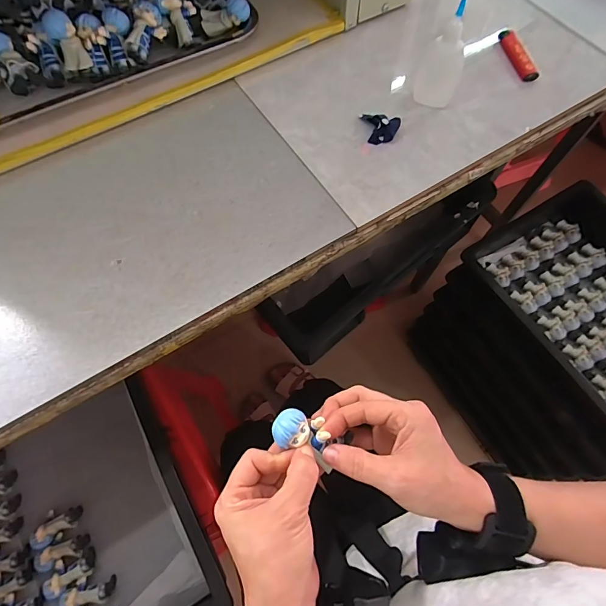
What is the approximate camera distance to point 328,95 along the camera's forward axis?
44.6 centimetres

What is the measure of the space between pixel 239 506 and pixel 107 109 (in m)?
0.422

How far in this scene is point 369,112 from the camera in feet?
1.405

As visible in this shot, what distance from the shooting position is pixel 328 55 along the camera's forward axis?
18.56 inches

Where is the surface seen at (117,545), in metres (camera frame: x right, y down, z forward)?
(-0.251, 0.328, 0.518)

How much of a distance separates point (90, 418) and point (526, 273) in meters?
0.791

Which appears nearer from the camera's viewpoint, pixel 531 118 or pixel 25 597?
pixel 531 118

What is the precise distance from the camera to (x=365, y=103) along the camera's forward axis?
1.437 ft

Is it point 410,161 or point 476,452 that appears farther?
point 476,452

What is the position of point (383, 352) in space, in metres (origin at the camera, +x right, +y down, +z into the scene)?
(0.219, 0.135, 1.045)

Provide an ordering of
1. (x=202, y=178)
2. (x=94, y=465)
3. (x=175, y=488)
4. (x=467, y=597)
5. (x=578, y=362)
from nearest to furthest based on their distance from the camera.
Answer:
1. (x=467, y=597)
2. (x=202, y=178)
3. (x=175, y=488)
4. (x=94, y=465)
5. (x=578, y=362)

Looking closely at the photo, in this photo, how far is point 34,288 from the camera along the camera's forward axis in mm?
351

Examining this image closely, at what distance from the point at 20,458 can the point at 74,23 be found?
22.33 inches

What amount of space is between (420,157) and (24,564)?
0.691 meters

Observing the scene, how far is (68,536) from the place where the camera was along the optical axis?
1.679 ft

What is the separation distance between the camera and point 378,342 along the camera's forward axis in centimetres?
104.4

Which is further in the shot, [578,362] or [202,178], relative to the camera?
[578,362]

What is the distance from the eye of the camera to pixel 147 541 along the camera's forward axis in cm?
53.0

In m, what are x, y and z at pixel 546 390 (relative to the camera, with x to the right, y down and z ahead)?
(0.412, 0.148, 0.645)

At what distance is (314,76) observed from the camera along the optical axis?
1.501ft

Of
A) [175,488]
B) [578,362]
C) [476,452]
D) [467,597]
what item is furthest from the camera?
[476,452]

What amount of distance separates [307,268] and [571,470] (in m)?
0.690

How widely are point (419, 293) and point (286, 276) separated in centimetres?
85.7
